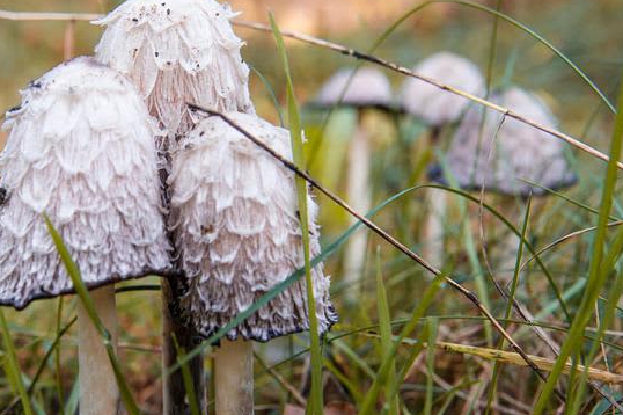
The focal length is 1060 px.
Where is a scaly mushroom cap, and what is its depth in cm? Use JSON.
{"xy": [73, 189], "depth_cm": 32.1}
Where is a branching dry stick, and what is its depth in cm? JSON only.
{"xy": [401, 247], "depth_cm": 34.2}
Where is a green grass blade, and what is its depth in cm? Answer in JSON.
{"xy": [306, 246], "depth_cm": 31.7}
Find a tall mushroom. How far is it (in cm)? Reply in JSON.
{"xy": [173, 80], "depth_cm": 35.0}
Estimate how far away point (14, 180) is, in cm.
32.8
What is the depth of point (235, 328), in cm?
33.7
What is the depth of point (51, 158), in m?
0.322
